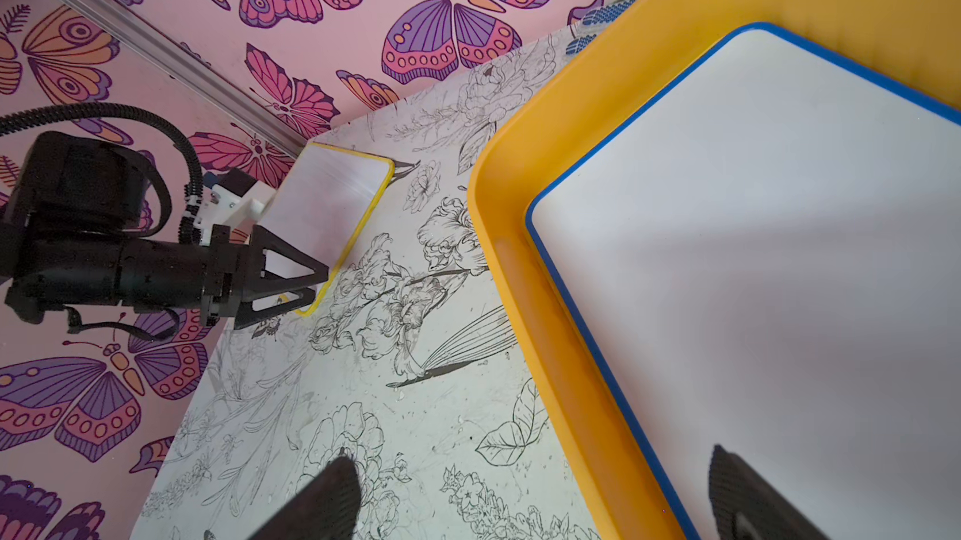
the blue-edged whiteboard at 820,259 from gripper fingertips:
18.6 centimetres
